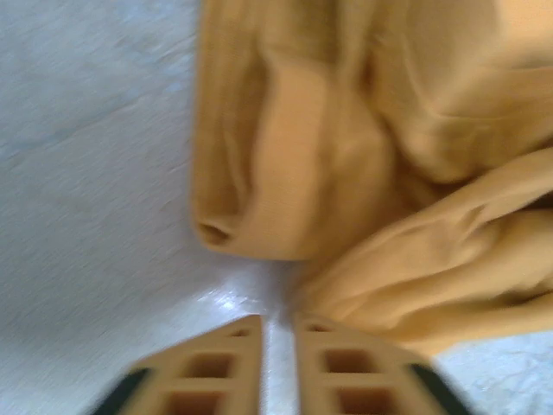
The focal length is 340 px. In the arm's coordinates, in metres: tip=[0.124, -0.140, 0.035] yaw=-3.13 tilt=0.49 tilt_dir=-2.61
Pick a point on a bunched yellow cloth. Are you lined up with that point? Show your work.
Bunched yellow cloth: at (363, 156)
Going straight down, the gripper lands at: (246, 291)
Gap right in the picture ≈ 0.035 m
Gap up in the picture ≈ 0.047 m
Picture right, in the arm's axes = (cos(yaw), sin(yaw)) = (cos(-3.13), sin(-3.13)) = (-1.000, -0.012)
Picture up, in the arm's axes = (-sin(yaw), cos(yaw)) = (0.012, -1.000)
Move = gap right · picture right + gap up · picture up = 0.035 · (-1.000, -0.012) + 0.047 · (0.012, -1.000) = (-0.034, -0.047) m
Target = tip + move = (0.124, -0.140) + (-0.034, -0.047) = (0.090, -0.187) m
Length of the move = √((-0.034)² + (-0.047)²) = 0.058 m
Lined up (within 0.02 m)? 0.058 ≥ 0.02, so no
